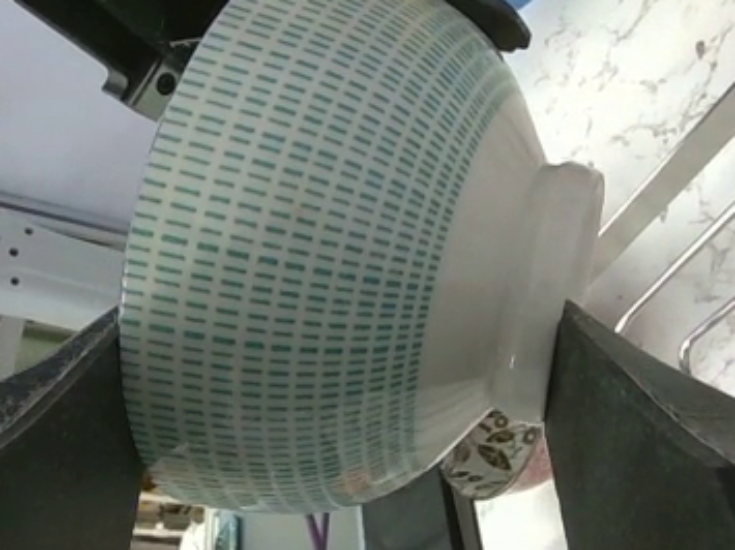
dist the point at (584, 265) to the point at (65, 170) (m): 0.840
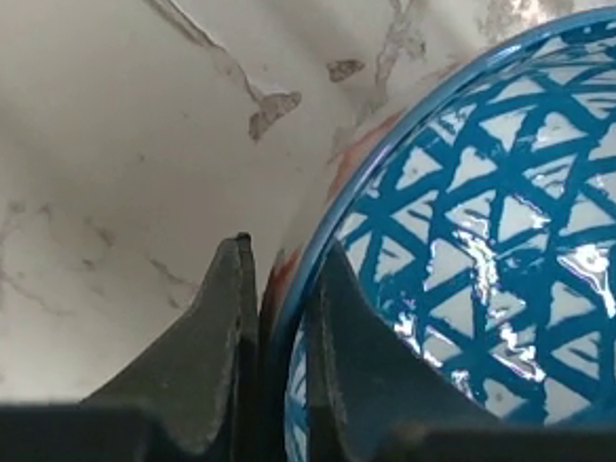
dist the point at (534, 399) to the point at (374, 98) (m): 0.080
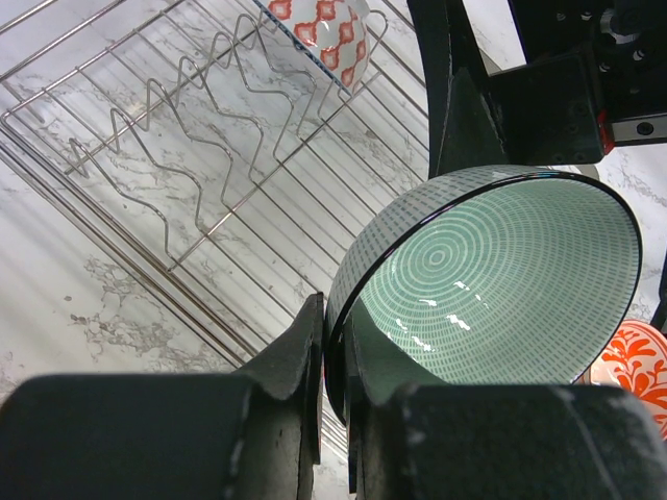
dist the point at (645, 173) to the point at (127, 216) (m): 0.597
